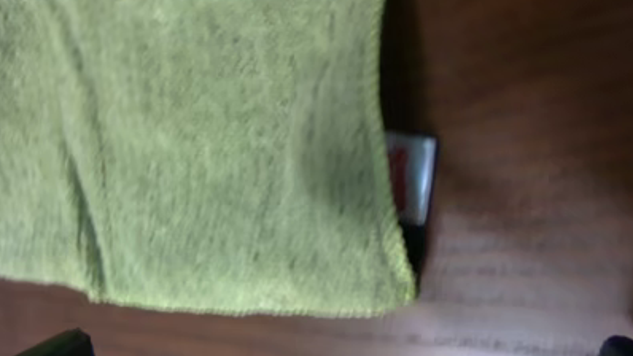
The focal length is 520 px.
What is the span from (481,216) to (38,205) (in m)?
0.192

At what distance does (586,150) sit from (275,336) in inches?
4.08

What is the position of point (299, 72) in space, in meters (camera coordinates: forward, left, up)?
(0.143, 0.004, 0.029)

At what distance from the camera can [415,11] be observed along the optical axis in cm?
12.2

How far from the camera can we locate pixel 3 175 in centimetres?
23.8

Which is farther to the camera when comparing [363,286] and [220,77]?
[220,77]

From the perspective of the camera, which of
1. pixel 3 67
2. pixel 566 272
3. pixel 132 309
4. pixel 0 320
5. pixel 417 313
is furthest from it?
pixel 0 320

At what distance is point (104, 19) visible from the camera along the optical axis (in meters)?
0.191

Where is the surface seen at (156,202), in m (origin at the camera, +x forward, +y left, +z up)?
(0.181, 0.055, -0.009)

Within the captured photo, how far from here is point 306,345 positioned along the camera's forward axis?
0.152m

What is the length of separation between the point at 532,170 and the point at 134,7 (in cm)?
14.3

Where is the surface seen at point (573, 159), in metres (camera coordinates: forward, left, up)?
(0.103, -0.053, 0.004)

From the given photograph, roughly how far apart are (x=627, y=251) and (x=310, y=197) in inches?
2.90

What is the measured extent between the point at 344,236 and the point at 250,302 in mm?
41

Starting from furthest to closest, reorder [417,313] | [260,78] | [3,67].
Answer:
1. [3,67]
2. [260,78]
3. [417,313]

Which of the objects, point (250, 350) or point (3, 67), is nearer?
point (250, 350)

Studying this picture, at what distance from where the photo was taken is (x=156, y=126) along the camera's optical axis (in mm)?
179

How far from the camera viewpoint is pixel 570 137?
103 mm

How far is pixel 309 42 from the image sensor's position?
0.460 feet

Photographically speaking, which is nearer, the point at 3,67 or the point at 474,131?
the point at 474,131

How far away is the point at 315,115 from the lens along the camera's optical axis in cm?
13.6

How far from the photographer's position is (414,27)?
0.401 feet

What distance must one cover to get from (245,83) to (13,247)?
0.156 m
